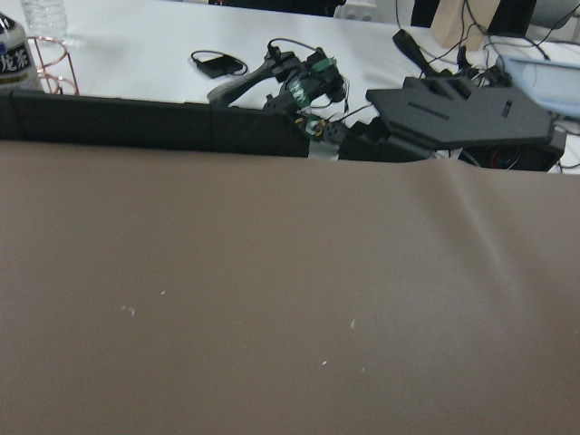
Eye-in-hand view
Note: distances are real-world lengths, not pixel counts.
Question: Please estimate how far the spot at pixel (x=112, y=209) lies from the spot at pixel (x=151, y=404). Roughly is fine. Reply in plain English.
Answer: It comes to 194 mm.

Question: Checking: how far is the spot at pixel (x=364, y=149) from the spot at pixel (x=113, y=379)? Roughly is fine. Reply in plain English.
Answer: It's about 397 mm.

Question: what depth is the spot at pixel (x=364, y=149) at
Roughly is fine. Reply in plain English.
Answer: I'd estimate 550 mm.

Question: Check which of the spot at pixel (x=151, y=404) and the spot at pixel (x=478, y=378) is farther from the camera. Reply in plain English.
Answer: I'd go with the spot at pixel (x=478, y=378).

